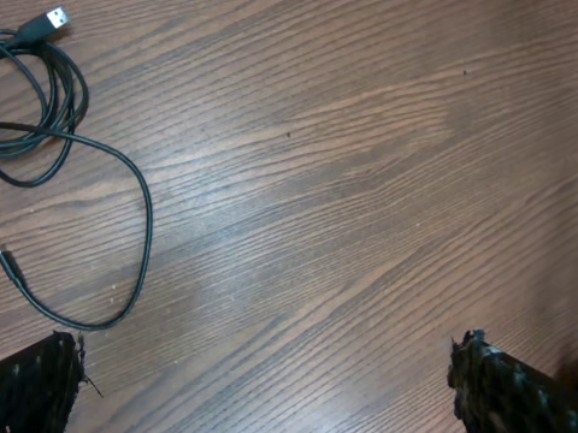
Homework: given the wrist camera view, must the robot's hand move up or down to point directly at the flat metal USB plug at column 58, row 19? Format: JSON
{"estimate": "up"}
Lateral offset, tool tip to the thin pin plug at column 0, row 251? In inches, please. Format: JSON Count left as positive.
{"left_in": 8.2}
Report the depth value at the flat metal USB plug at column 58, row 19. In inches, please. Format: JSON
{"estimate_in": 12.1}
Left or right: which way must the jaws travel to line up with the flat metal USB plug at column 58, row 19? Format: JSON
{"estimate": "left"}
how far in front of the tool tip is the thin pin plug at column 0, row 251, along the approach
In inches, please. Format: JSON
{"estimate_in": 7.2}
